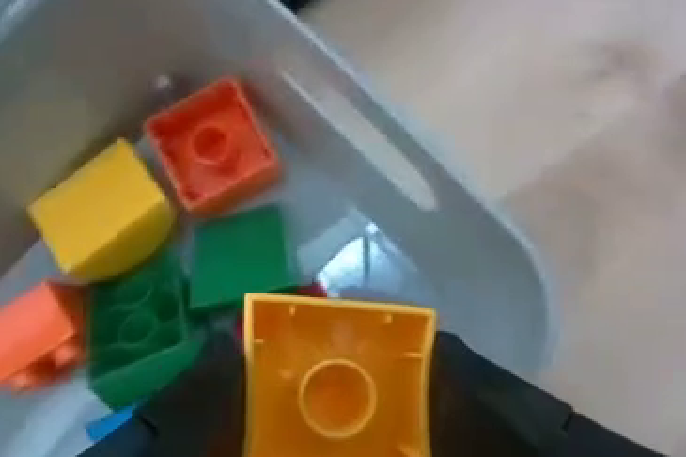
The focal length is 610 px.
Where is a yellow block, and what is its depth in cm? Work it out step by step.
Location: (102, 207)
Edges: (51, 254), (157, 183)
Span in the image = sqrt((157 - 51)^2 + (254 - 183)^2) = 128 px
True span: about 3.9 cm
Distance = focal length * true span / span in the image = 610 * 3.9 / 128 = 18.6 cm
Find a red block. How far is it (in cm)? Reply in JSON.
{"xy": [213, 145], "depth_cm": 19.0}
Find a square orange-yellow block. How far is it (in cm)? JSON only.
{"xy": [337, 401], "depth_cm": 9.7}
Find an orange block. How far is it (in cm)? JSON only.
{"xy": [8, 337], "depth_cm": 18.2}
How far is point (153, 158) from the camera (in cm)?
20.1
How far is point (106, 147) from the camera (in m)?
0.197
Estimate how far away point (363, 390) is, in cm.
9.7
